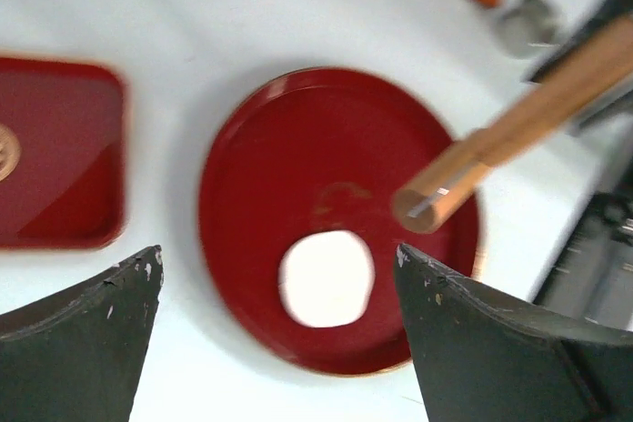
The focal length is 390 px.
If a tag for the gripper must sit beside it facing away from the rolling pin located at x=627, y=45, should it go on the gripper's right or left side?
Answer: left
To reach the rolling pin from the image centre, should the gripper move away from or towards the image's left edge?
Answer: away from
